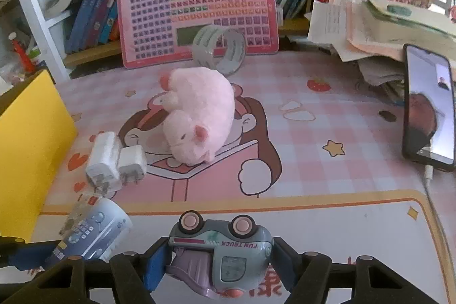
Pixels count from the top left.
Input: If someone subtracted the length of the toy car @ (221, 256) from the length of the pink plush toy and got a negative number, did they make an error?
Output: Yes.
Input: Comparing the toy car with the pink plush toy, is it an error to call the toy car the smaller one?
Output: No.
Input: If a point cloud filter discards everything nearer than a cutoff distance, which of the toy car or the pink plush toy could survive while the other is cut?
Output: The pink plush toy.
